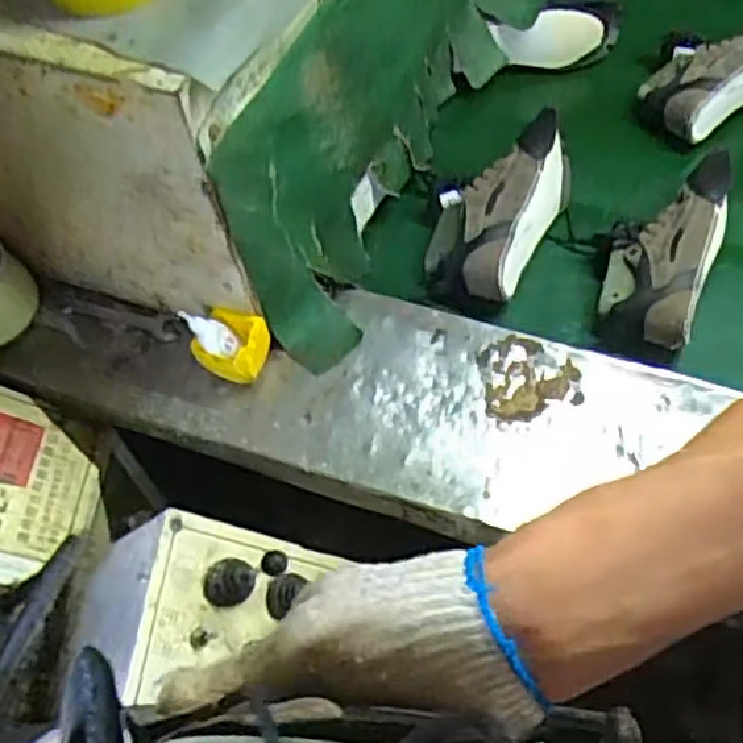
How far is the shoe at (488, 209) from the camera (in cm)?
106.8
